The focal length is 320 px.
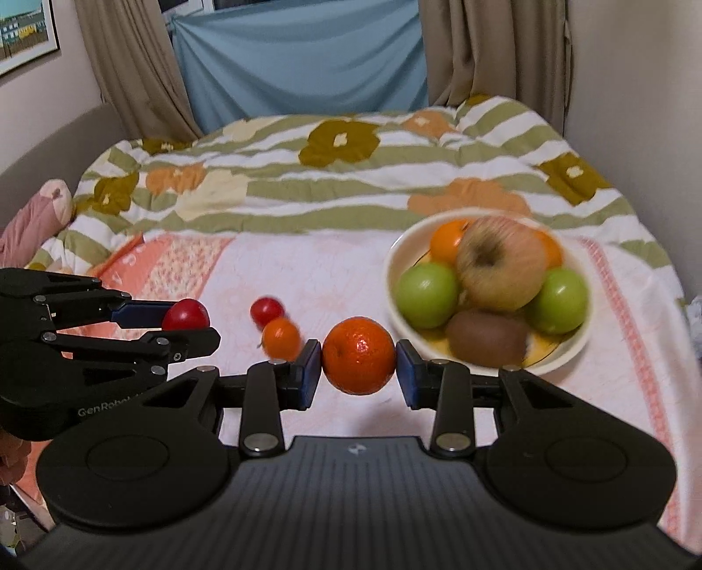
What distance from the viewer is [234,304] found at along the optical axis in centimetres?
32.4

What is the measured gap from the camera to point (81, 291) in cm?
14.2

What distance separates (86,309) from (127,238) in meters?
0.871

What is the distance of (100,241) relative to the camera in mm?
763

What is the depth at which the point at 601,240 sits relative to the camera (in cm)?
52.5

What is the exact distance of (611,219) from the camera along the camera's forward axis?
54.4 cm

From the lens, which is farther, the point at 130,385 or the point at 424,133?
the point at 424,133

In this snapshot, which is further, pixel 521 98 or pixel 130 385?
pixel 521 98

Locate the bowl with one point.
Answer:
(395,272)

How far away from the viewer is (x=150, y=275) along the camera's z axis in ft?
1.236

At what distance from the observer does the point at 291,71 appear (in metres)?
1.280

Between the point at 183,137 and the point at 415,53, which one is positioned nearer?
the point at 415,53

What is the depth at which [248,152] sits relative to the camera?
3.379 ft

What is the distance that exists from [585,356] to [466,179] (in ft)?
2.014

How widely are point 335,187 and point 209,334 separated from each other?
675mm

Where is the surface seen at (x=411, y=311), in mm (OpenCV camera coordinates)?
(43, 32, 246)

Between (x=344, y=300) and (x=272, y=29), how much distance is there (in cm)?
142.2

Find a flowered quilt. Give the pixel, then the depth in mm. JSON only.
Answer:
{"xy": [342, 176], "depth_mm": 832}

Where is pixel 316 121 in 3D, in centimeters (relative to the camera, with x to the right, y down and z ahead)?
(-13.1, -50.6, 103.8)
